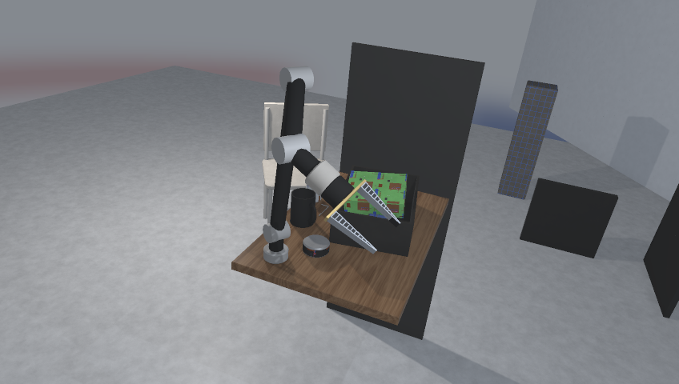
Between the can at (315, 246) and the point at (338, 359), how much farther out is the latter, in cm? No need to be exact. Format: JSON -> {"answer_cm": 80}
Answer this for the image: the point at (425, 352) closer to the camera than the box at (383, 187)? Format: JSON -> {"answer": false}
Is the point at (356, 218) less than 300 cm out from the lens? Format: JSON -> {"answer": true}
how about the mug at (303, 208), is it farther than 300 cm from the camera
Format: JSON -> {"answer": false}
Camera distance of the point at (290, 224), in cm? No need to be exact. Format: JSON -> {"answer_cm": 160}
